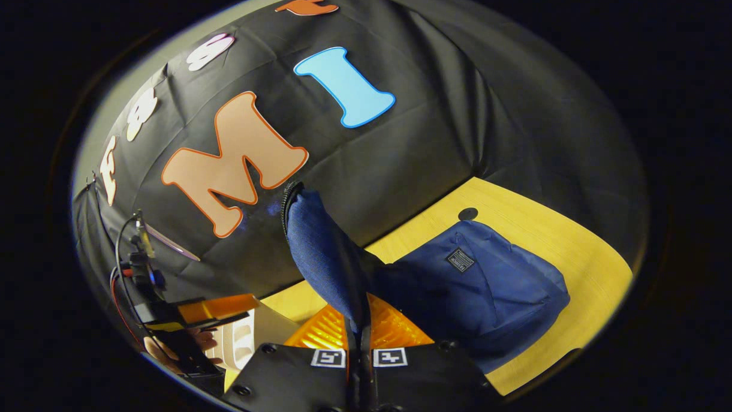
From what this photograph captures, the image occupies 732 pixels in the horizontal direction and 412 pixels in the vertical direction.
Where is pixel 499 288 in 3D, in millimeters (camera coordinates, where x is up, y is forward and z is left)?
(-120, 184, -178)

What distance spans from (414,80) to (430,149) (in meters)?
0.210

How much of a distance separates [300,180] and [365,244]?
0.259 meters

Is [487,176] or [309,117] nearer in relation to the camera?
[309,117]

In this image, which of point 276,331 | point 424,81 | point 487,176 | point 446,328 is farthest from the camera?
point 487,176

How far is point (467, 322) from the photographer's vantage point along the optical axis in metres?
0.169

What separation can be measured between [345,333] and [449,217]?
1.294 ft

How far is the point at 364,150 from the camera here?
41.8 cm

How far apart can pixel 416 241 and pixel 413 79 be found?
0.451 m

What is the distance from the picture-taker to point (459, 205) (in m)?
0.422

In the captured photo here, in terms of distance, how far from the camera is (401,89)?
1.221ft

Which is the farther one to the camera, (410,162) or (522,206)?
(410,162)

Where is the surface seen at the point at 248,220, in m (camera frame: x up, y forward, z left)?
(-0.041, 0.429, 0.306)

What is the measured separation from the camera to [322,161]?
0.415 meters

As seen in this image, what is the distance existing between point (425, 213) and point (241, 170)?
48.1 cm

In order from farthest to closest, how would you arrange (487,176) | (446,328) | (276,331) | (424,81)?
(487,176) > (424,81) > (276,331) > (446,328)

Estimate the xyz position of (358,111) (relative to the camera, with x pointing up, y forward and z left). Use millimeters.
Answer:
(244, 386, 14)

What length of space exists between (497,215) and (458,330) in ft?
0.855

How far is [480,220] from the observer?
33.9 cm

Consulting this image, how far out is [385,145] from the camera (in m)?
0.420

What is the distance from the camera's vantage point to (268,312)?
308 mm

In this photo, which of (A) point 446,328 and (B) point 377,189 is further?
(B) point 377,189

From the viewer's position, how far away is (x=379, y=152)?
1.392 feet
